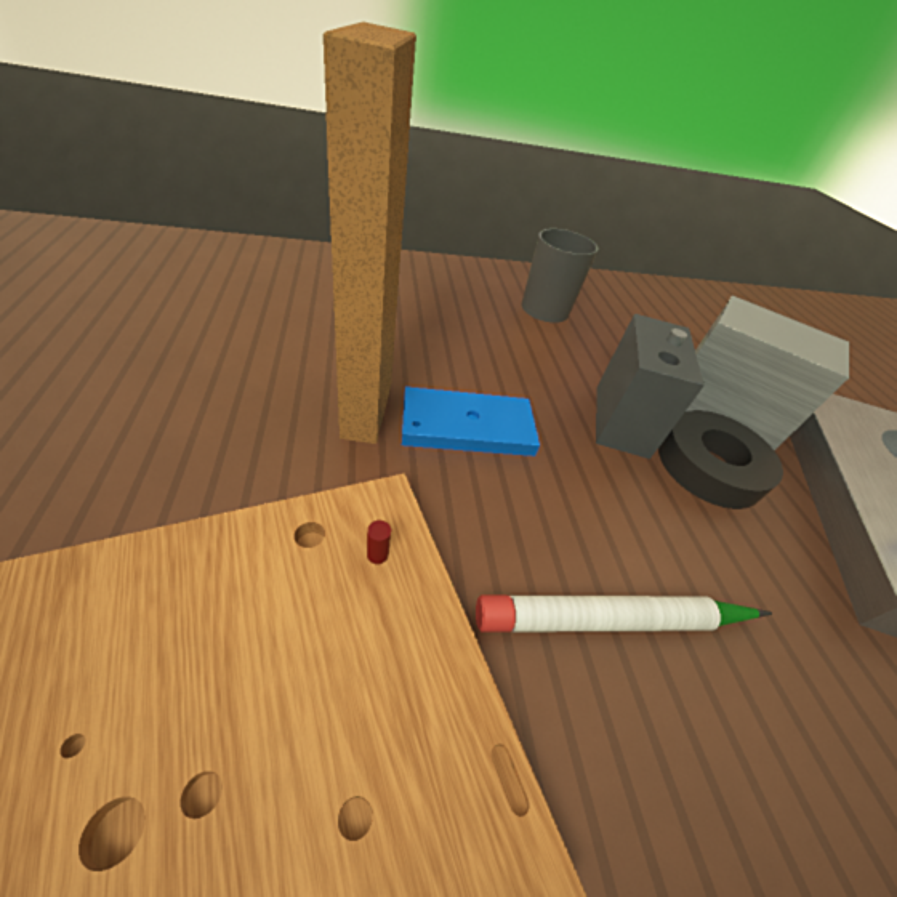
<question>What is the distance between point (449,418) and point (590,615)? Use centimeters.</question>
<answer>14 cm</answer>
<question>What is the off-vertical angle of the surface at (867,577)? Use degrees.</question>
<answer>0 degrees</answer>
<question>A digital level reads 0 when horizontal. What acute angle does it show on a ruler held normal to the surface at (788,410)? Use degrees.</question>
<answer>0 degrees</answer>
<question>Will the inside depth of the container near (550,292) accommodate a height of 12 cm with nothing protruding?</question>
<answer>No</answer>
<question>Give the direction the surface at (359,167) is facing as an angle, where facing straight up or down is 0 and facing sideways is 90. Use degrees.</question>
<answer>90 degrees</answer>
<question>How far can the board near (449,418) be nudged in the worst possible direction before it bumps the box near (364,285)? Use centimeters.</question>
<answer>1 cm</answer>
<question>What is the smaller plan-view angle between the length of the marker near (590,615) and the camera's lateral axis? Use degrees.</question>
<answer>4 degrees</answer>
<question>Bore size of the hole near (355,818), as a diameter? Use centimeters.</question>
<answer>1 cm</answer>
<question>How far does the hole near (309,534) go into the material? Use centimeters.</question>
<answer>1 cm</answer>
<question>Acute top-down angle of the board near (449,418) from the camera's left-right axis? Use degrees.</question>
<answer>2 degrees</answer>
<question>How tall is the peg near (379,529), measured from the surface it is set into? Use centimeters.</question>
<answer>2 cm</answer>
